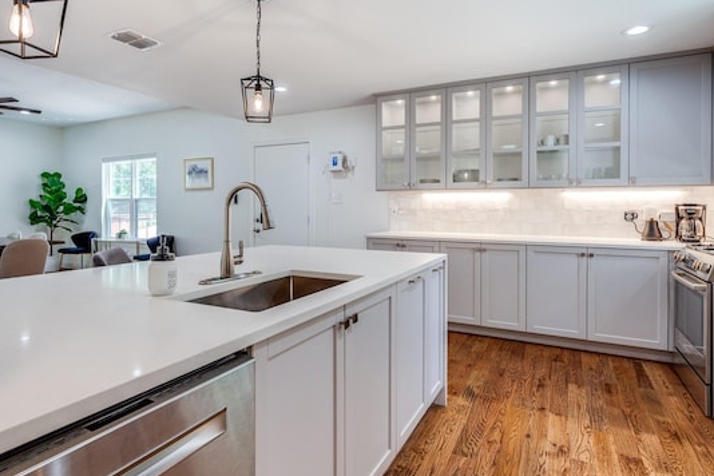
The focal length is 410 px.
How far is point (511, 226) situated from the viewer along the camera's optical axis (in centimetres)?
410

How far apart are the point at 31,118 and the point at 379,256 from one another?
7332 millimetres

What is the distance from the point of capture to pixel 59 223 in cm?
749

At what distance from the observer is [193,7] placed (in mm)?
2448

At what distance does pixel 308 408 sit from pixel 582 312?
2931 mm

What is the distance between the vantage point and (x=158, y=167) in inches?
251

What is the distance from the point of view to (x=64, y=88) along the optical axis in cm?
497

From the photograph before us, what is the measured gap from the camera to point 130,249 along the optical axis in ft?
22.2

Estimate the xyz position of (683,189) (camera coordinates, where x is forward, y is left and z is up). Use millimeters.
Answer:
(3421, -2745, 413)

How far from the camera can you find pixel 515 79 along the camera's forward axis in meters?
3.70

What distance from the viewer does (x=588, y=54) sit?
10.5 ft

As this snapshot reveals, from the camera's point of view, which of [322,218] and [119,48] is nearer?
[119,48]

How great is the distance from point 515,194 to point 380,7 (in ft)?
7.77

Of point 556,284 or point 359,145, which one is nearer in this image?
point 556,284

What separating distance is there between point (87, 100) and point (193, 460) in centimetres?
626

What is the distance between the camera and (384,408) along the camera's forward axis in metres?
1.70

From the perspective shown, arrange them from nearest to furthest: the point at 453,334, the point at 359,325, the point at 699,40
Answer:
the point at 359,325
the point at 699,40
the point at 453,334

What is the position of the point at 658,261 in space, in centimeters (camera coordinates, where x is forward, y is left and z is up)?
(309, -228, -17)

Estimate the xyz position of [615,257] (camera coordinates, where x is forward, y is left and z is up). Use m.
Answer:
(3.22, -2.03, -0.15)

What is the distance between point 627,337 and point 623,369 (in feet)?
0.97

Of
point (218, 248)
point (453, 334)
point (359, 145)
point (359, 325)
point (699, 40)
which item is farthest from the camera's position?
point (218, 248)

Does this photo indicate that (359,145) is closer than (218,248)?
Yes

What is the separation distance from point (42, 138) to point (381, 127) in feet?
21.8
